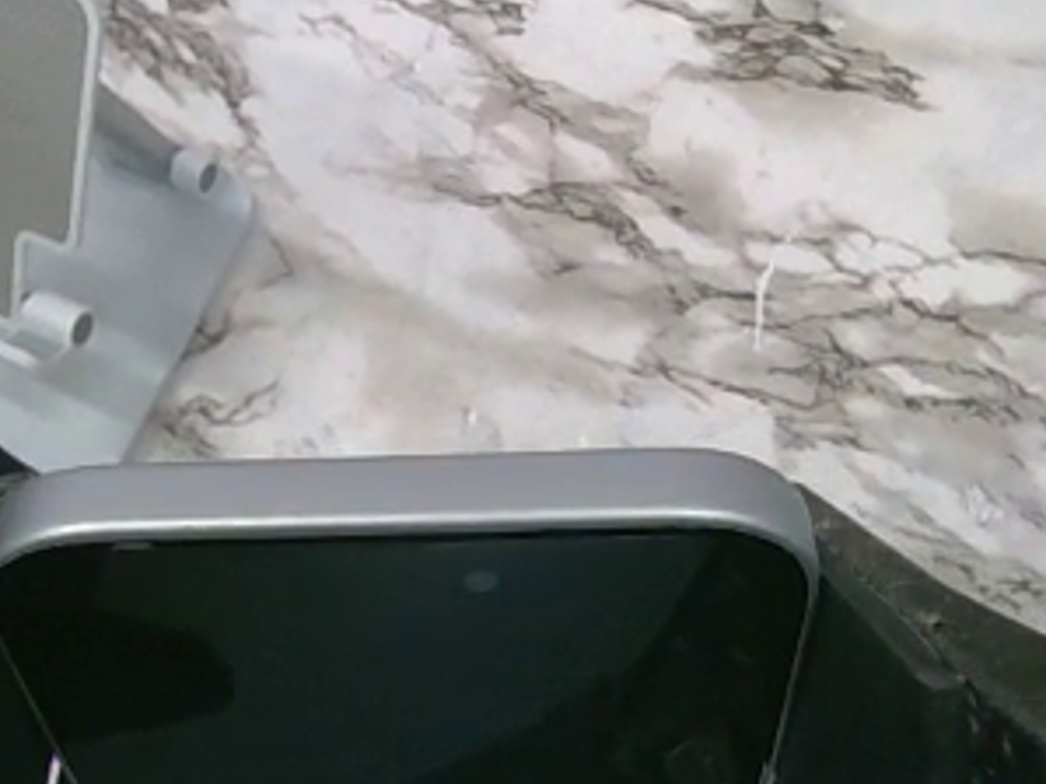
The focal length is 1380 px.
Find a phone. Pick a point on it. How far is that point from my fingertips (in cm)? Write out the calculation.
Where the fingertips would meet: at (408, 519), depth: about 14.9 cm
Phone: at (418, 729), depth: about 12.8 cm
Forward = object depth - fingertip depth = 12.8 - 14.9 = -2.1 cm
Right of the fingertips: about 0.2 cm
Down from the fingertips: about 1.7 cm
Distance = sqrt(forward^2 + right^2 + down^2) = sqrt((-2.1)^2 + 0.2^2 + 1.7^2) = 2.7 cm
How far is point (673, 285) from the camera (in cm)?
39.5
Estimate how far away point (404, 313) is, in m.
0.407
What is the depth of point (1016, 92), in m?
0.394
